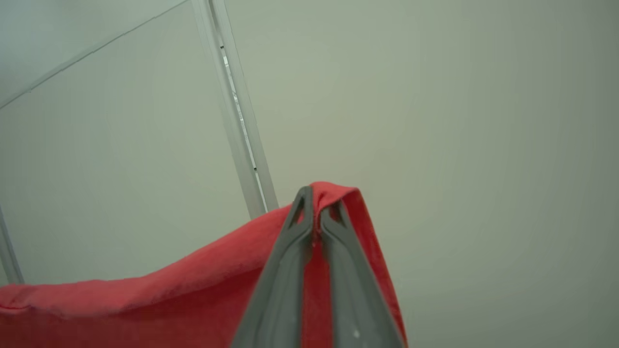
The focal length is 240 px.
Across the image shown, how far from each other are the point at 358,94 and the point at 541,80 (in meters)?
0.353

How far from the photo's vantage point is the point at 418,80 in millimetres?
488

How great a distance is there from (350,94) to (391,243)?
34.0 centimetres

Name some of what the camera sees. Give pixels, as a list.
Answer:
- garment (169, 299)

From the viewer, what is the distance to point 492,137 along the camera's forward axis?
0.467 meters

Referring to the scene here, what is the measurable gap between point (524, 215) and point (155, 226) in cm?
88.7

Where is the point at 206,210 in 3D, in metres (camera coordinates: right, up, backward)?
(-0.265, -0.099, -0.621)

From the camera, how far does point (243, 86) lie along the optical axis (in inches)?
22.44

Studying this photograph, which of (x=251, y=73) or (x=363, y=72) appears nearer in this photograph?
(x=363, y=72)

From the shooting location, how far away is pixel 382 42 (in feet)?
1.630

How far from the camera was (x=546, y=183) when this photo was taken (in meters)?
0.452

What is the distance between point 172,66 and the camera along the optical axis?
23.91 inches

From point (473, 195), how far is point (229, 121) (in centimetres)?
56.9

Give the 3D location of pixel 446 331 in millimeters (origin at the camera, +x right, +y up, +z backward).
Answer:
(303, -349, -509)

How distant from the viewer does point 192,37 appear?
588 mm

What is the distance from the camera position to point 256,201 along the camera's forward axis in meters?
0.589

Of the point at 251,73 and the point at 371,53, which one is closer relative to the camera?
the point at 371,53
